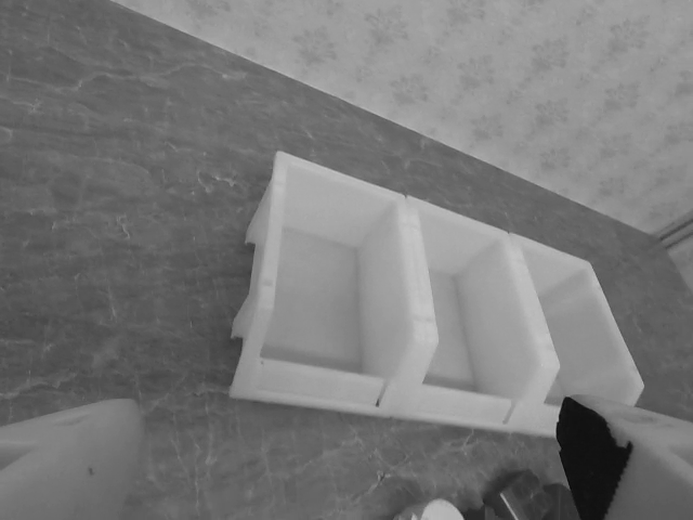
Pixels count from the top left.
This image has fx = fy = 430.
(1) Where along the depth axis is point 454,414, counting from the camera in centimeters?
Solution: 32.9 centimeters
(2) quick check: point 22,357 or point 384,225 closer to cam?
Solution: Point 22,357
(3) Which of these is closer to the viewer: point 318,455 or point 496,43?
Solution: Point 318,455
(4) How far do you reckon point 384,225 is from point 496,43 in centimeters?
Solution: 34.7 centimeters
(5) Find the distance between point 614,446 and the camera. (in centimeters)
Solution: 7.4 centimeters
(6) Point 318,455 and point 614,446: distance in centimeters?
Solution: 25.7 centimeters
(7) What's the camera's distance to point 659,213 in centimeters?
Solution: 80.6 centimeters
